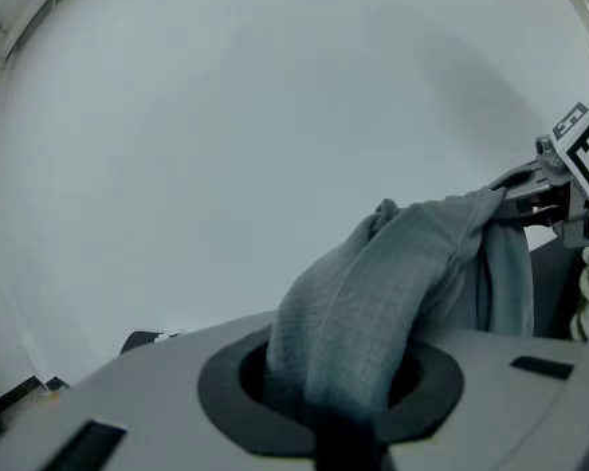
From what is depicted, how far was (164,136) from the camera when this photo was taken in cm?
47.3

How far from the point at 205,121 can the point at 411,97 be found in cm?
52.6

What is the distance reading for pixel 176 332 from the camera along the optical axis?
1.624 ft

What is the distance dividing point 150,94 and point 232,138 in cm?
33.2

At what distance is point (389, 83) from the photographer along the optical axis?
37.4cm

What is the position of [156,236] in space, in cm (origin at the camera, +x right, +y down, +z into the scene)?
(-36.0, 1.3, 48.8)

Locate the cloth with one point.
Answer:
(389, 279)

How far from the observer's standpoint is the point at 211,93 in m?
0.44

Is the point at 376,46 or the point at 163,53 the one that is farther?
the point at 163,53

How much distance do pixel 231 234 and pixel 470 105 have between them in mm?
693

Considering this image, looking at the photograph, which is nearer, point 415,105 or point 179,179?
point 415,105

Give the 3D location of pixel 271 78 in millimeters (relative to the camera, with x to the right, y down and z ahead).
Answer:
(-66, -385, 412)

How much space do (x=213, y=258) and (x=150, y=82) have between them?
1.833 feet

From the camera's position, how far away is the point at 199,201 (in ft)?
1.53

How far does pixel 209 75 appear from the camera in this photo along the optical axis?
0.42m

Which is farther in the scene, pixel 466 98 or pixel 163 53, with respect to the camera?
pixel 163 53

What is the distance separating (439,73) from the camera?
1.126ft

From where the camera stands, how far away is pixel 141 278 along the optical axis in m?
0.50
